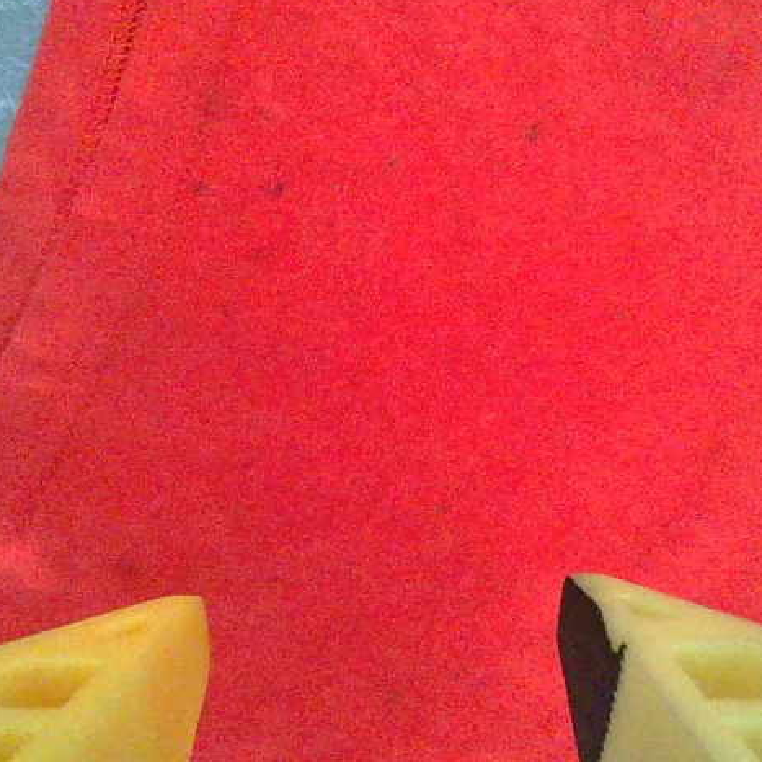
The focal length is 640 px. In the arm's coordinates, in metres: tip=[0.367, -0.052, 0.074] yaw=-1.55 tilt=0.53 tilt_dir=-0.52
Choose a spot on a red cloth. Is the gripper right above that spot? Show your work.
Red cloth: at (384, 305)
Going straight down, the gripper lands at: (312, 522)
Gap right in the image: about 0.018 m
Gap up in the image: about 0.051 m
Image right, in the arm's axes = (cos(yaw), sin(yaw)) = (cos(-1.55), sin(-1.55)) = (0.021, -1.000)
Image up, in the arm's axes = (-sin(yaw), cos(yaw)) = (1.000, 0.021)
Move = gap right * image right + gap up * image up = 0.018 * (0.021, -1.000) + 0.051 * (1.000, 0.021) = (0.051, -0.017) m
New position = tip + move = (0.367, -0.052) + (0.051, -0.017) = (0.418, -0.069) m
Distance to move = sqrt(0.051^2 + (-0.017)^2) = 0.054 m
Lined up (within 0.02 m)? 0.054 >= 0.02, so no
